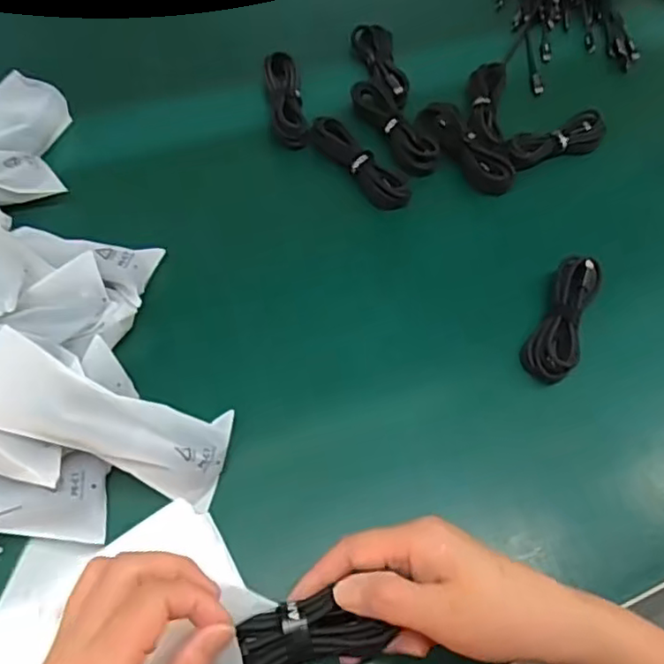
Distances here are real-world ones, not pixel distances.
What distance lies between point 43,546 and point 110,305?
0.156 metres

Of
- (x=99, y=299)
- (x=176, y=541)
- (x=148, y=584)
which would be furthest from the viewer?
(x=99, y=299)

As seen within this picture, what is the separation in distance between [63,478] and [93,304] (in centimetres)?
11.6

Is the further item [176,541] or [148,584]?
[176,541]

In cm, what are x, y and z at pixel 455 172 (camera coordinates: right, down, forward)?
(10.9, -14.1, 54.2)

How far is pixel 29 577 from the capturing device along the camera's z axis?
0.344 metres

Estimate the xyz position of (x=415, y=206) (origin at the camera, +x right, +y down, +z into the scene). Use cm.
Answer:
(7.4, -11.1, 54.2)

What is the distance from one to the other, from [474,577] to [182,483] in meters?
0.179

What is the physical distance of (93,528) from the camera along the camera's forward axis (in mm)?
364

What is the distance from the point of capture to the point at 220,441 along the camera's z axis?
1.260 ft

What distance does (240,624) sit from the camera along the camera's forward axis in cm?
30.4

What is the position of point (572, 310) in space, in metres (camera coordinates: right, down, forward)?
(0.182, -0.016, 0.462)

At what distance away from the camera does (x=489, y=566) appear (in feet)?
0.957

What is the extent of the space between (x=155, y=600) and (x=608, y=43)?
68.7 cm

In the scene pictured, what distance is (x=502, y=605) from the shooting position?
0.286 meters

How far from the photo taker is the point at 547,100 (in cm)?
61.2

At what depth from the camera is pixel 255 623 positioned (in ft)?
1.004

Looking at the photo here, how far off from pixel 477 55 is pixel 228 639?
1.985ft

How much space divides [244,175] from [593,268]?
308mm

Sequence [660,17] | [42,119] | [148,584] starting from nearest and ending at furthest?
[148,584] < [42,119] < [660,17]

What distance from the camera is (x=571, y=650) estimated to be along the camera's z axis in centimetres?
28.6

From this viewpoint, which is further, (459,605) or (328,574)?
(328,574)
